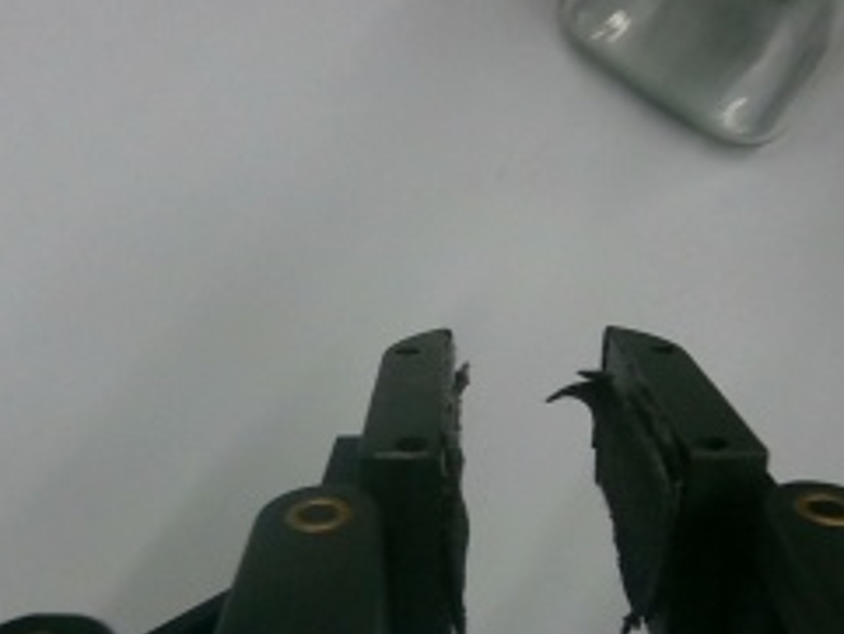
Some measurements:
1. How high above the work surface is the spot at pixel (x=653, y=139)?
0.0 inches
